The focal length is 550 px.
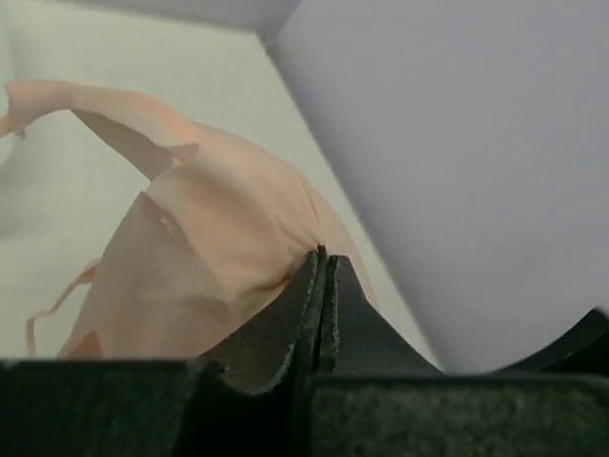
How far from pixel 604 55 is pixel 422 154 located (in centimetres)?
26.9

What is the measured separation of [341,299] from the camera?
109mm

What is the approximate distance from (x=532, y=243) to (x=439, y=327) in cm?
19.3

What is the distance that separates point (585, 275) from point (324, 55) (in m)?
0.509

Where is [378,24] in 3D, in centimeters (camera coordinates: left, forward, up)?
(-10.9, 79.5, 30.2)

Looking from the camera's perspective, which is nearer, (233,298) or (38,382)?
(38,382)

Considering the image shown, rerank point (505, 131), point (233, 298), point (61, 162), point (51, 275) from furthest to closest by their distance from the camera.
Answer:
1. point (505, 131)
2. point (61, 162)
3. point (51, 275)
4. point (233, 298)

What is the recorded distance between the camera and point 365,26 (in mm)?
811

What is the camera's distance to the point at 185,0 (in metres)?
0.776

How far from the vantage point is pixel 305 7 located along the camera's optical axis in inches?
34.94

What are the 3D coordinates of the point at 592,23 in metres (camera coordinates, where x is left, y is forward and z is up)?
(-0.332, 0.595, 0.236)

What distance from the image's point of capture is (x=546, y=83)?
2.105ft

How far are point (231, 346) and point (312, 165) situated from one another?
29.14 inches

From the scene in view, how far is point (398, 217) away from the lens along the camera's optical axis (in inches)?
32.22

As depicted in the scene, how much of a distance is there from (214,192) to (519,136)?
1.988 feet

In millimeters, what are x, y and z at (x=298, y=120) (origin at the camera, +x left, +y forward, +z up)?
(9, 858, 168)

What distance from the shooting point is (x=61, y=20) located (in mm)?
670

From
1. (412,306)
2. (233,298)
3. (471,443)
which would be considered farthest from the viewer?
(412,306)

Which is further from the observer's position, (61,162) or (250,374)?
(61,162)

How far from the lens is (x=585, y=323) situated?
0.300 metres

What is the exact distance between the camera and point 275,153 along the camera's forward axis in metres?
0.783

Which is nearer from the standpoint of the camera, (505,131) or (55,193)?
(55,193)
